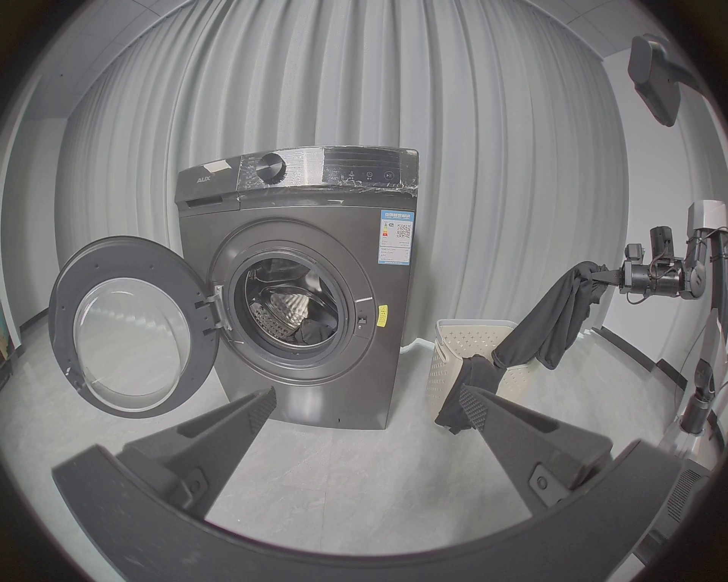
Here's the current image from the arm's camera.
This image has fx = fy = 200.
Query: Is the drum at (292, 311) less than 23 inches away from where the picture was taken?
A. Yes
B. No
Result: B
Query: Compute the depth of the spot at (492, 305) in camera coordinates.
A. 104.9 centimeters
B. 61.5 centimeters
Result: A
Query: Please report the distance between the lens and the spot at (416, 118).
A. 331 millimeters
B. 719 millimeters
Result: B
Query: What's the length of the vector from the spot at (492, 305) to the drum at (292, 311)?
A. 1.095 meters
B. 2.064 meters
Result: A
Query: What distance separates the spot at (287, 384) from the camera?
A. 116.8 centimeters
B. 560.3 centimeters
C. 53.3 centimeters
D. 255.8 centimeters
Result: C
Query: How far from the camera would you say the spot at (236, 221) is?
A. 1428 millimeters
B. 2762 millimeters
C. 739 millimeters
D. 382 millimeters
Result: D
